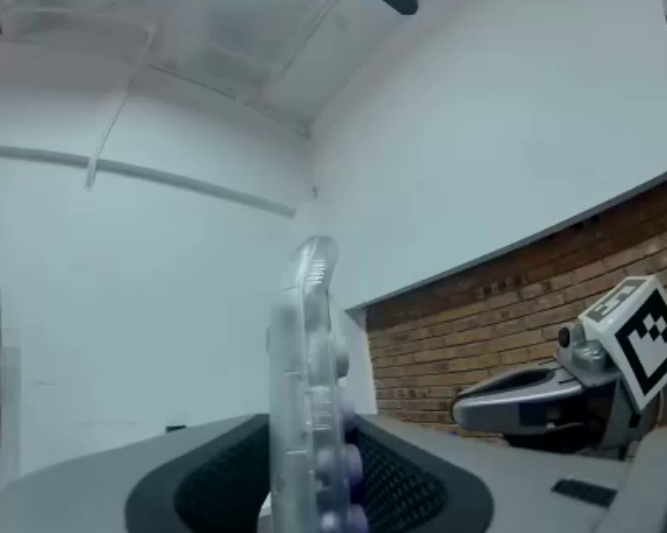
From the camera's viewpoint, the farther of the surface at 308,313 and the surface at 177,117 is the surface at 177,117.
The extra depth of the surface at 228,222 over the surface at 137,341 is 0.56 m.
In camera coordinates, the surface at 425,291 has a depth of 1.32 m.
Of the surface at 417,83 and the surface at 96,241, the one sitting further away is the surface at 417,83.
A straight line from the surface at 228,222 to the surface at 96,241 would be 0.73 m long.
